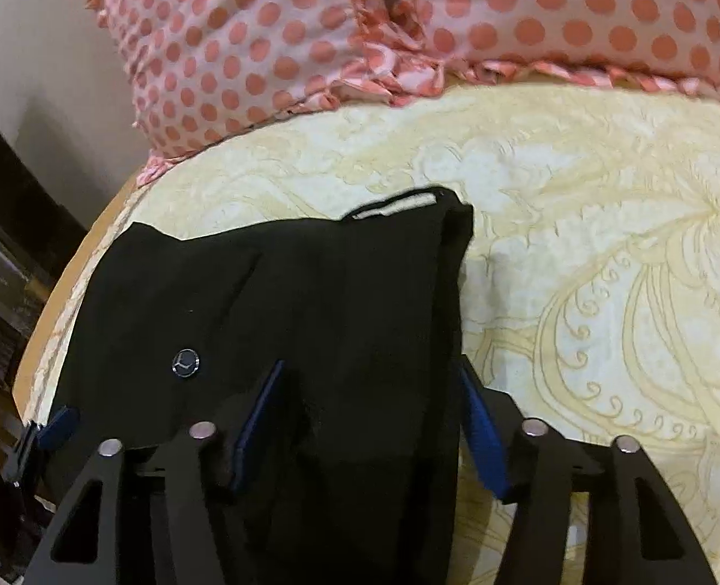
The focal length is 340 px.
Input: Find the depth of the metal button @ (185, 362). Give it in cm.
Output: 14.5
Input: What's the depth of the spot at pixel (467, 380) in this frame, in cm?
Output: 9.7
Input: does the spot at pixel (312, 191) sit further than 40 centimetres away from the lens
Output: No.
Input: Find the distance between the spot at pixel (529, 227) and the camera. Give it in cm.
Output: 14.8
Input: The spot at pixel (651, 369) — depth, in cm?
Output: 9.0
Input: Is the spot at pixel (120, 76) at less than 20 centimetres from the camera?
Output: No.
